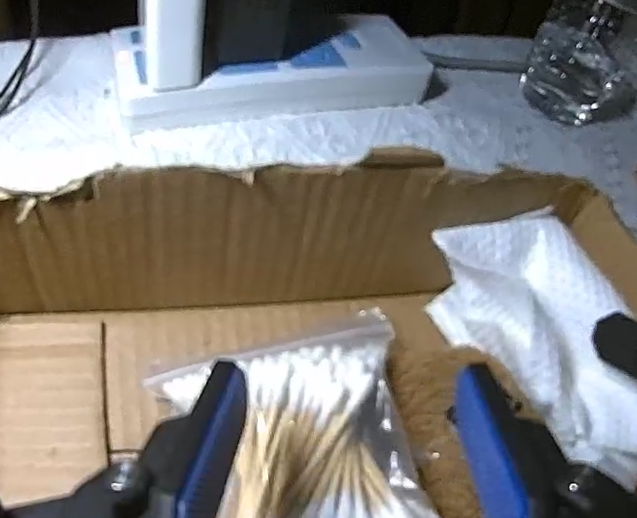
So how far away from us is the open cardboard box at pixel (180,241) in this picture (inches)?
6.3 inches
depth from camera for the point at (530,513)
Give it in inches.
2.8 inches
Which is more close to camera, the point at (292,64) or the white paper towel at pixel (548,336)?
the white paper towel at pixel (548,336)
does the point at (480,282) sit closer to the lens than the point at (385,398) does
no
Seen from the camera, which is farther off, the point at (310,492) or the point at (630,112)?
the point at (630,112)
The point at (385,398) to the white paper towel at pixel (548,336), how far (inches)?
2.5 inches
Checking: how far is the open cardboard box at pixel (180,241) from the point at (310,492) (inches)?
3.3 inches
